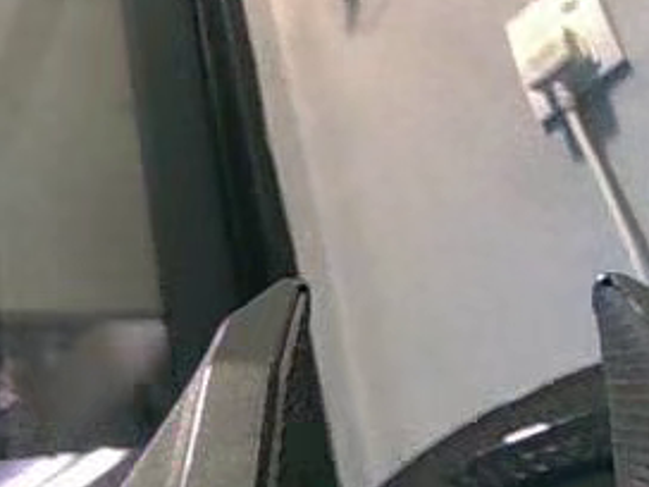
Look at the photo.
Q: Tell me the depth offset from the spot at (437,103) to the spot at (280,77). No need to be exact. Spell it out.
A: thirty-one centimetres
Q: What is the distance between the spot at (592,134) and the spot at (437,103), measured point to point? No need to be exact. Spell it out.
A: twenty-one centimetres
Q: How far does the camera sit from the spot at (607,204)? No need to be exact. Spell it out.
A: sixty-eight centimetres
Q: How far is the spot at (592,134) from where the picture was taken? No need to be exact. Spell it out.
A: seventy centimetres
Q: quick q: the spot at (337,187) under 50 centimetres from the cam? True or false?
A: false
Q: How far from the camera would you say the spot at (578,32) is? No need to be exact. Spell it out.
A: seventy-one centimetres
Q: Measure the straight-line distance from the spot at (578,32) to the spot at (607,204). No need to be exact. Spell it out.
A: fourteen centimetres
